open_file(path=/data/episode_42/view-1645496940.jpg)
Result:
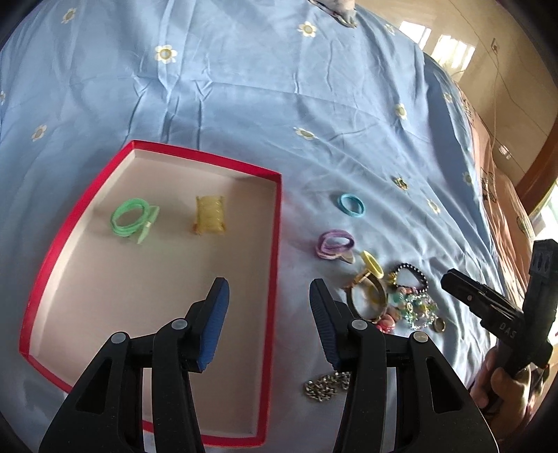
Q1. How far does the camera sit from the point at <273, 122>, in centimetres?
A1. 37.1 cm

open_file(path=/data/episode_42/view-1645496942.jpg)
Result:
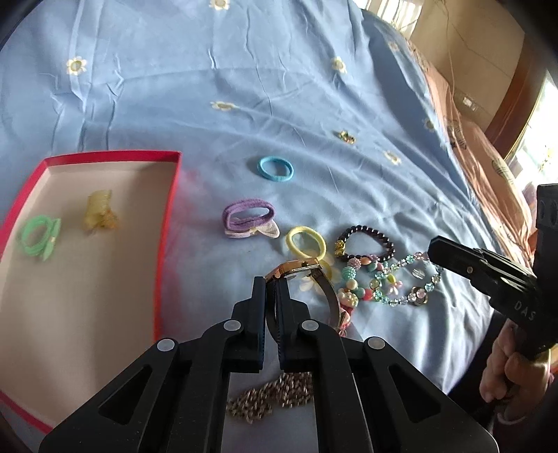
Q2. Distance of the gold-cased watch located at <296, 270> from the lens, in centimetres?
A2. 13.5 cm

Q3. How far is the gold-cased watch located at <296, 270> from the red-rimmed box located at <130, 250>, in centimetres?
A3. 13.9 cm

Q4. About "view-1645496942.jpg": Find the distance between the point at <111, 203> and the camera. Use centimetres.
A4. 17.8 cm

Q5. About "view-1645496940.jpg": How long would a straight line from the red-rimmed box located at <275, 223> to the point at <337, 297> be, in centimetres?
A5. 10.2 cm

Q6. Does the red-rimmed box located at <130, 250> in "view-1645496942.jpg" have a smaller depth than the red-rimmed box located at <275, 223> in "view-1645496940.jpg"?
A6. yes

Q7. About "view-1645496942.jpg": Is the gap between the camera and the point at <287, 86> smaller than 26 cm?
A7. no

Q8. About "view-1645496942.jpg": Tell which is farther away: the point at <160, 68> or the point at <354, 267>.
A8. the point at <160, 68>

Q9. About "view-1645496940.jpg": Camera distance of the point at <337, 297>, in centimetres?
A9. 20.9 cm

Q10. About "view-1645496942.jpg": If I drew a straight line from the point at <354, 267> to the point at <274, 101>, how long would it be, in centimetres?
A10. 33.4 cm

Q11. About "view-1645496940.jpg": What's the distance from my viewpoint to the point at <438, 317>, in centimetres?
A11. 21.2 cm

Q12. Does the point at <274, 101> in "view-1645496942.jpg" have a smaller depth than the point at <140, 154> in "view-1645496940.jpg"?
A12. no

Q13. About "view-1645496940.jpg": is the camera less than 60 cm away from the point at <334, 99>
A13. yes

